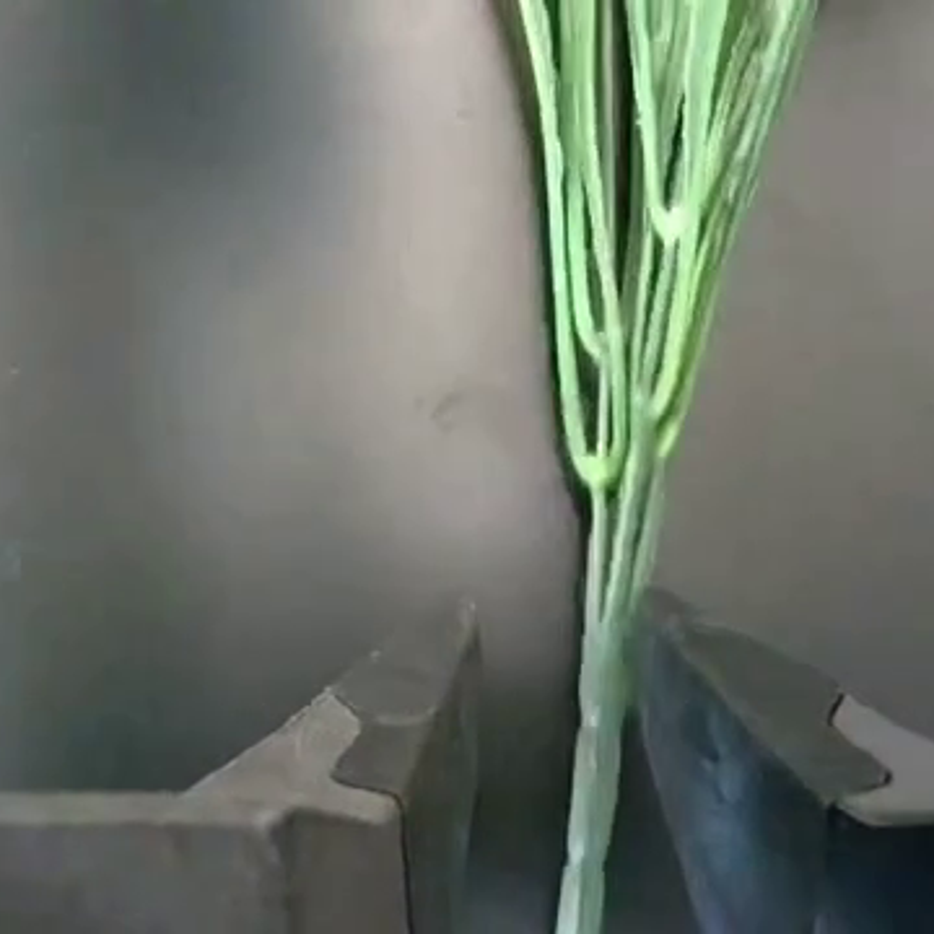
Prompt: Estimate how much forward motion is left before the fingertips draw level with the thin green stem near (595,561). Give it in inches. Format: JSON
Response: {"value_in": 0.4}

